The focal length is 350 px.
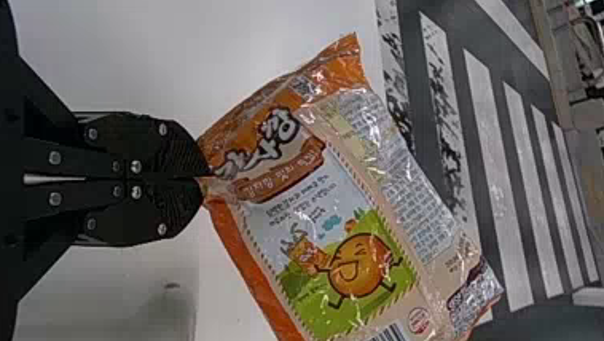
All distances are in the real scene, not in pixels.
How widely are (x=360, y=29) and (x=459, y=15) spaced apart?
3.221 meters

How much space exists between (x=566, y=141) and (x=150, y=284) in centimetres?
644.7

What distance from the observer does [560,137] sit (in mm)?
4946

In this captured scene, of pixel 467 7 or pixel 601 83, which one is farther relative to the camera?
pixel 601 83

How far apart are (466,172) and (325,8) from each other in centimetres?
231.3

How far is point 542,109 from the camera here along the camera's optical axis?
4.621m

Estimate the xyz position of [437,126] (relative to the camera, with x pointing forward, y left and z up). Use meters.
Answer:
(2.371, -0.940, 0.303)

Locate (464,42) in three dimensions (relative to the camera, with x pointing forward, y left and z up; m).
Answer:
(3.123, -1.488, 1.174)

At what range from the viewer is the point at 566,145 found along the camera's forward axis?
200.50 inches

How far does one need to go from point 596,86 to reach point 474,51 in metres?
3.733

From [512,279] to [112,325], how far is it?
307.6 cm

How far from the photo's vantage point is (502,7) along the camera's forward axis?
4407 millimetres

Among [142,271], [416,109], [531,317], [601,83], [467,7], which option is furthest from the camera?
[601,83]

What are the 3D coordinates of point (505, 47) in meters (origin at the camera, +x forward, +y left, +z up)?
(4.081, -2.454, 1.487)

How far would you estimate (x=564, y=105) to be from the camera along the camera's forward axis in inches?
204.26

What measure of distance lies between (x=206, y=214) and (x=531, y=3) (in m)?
7.272

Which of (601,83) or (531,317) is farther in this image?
(601,83)

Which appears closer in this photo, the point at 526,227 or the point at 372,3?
the point at 372,3

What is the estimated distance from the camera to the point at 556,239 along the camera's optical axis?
3661 mm

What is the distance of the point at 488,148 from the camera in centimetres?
292.2

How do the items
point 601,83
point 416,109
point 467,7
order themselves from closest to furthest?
point 416,109 < point 467,7 < point 601,83

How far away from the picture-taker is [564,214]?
414.2 centimetres

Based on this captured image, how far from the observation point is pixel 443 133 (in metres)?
2.413
